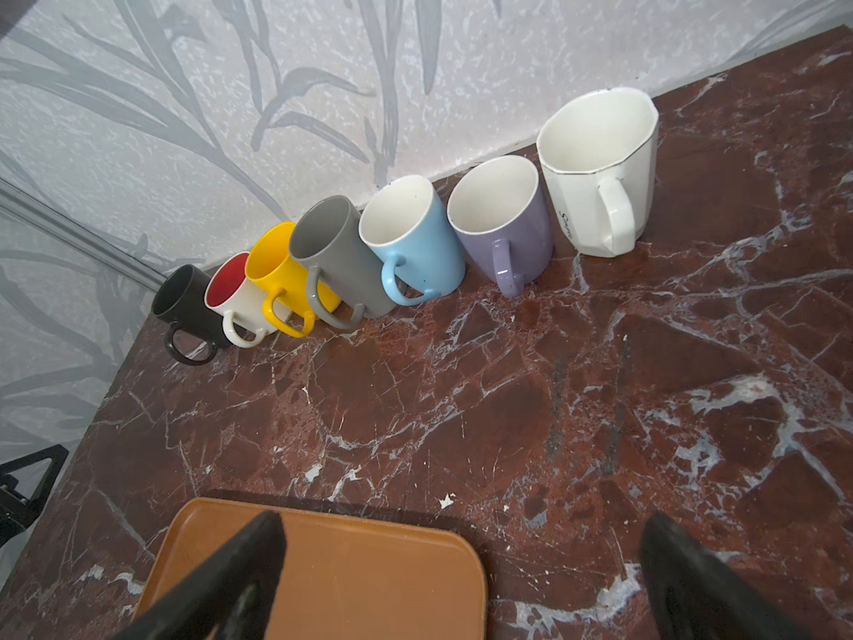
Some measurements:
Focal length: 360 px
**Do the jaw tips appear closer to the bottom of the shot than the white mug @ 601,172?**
Yes.

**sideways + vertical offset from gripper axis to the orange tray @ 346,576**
Left by 0.090 m, down by 0.226 m.

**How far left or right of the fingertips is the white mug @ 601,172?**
Right by 0.102 m.

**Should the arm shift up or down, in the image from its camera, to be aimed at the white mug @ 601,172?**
Up.

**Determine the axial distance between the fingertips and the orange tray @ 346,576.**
0.119 m.

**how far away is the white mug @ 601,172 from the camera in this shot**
0.245 m.

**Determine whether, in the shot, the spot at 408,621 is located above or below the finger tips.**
Below.

